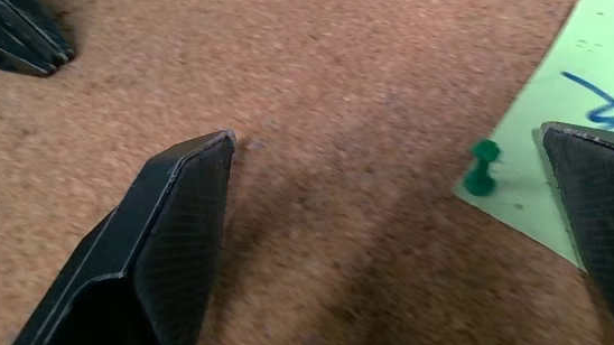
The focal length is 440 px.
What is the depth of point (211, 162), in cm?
8.9
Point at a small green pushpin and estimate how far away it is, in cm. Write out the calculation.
Position in the image: (478, 168)
Edge pixels: (477, 196), (484, 140)
Apparent span = sqrt((484 - 477)^2 + (196 - 140)^2) = 56 px
Physical span ≈ 1.4 cm
Depth = focal length * physical span / apparent span = 440 * 1.4 / 56 = 11.0 cm
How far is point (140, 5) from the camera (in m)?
0.167
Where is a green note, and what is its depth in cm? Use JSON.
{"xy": [612, 113], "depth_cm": 11.2}
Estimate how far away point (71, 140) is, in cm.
12.3
